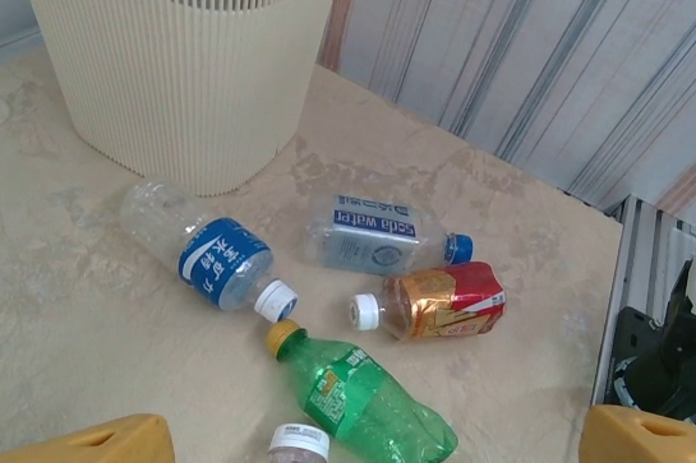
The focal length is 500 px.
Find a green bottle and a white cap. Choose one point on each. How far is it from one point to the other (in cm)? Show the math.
Green bottle: pixel (356, 402), depth ~ 34.0 cm
White cap: pixel (289, 436), depth ~ 33.1 cm
Offset across the image ~ 4.9 cm
Depth offset = 34.0 - 33.1 = 0.9 cm
Total distance = sqrt(offset across the image**2 + depth offset**2) = sqrt(4.9**2 + 0.9**2) = 5.0 cm
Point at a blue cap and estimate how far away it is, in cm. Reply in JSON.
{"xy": [459, 245], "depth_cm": 47.8}
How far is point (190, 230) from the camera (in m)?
0.40
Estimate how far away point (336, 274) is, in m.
0.47
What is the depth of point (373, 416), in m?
0.34
